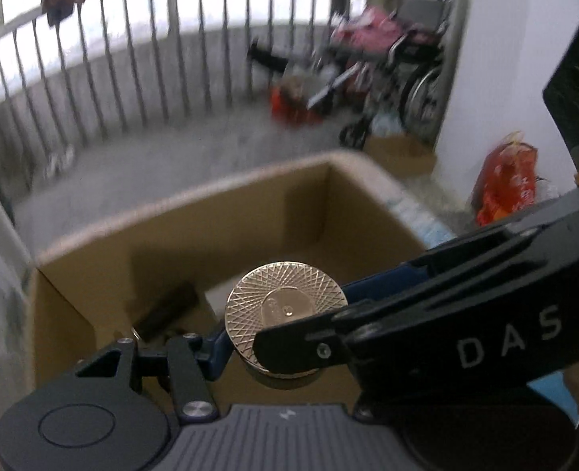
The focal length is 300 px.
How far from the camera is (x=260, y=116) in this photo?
1.861 meters

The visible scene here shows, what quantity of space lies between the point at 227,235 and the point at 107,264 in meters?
0.128

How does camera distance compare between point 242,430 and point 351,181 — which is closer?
point 242,430

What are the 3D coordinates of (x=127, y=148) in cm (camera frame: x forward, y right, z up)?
(163.6, -101.2, 56.1)

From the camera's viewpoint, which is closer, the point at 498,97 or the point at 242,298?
the point at 242,298

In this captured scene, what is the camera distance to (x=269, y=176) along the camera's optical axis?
289 mm

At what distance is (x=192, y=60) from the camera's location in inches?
66.46

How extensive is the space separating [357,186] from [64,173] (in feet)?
6.368

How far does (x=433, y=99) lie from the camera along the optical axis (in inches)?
56.07

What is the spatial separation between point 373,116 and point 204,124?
105.4cm

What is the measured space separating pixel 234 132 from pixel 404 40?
110.2cm

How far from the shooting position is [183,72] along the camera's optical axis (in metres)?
1.720

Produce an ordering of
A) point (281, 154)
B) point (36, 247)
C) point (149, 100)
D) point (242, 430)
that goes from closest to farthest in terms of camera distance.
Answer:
point (242, 430) < point (36, 247) < point (281, 154) < point (149, 100)

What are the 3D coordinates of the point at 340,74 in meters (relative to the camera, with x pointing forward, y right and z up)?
(1.243, 0.240, 0.752)

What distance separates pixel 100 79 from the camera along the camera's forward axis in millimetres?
1502

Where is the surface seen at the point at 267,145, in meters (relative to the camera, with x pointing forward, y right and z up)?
(1.599, -0.121, 0.495)

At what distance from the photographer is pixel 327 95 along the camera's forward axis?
1.249m

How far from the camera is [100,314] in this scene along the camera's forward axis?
0.281 metres

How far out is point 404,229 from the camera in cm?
24.1

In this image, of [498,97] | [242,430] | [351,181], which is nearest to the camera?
[242,430]

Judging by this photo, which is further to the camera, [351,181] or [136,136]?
[136,136]

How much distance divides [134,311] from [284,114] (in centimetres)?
169.1

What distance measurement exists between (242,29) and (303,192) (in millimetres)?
1911
